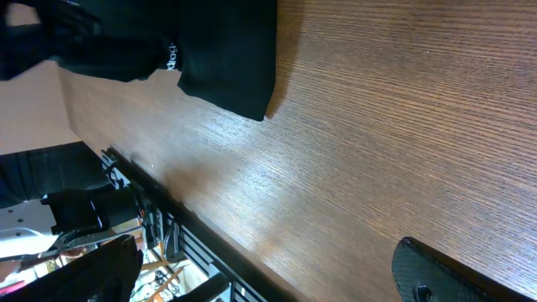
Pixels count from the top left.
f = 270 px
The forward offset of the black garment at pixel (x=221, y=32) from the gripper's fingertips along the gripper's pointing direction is 21.6 cm.
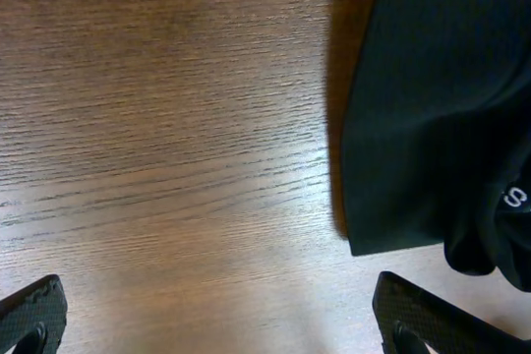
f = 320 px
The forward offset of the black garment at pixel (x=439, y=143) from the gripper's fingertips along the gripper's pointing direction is 7.4 cm.
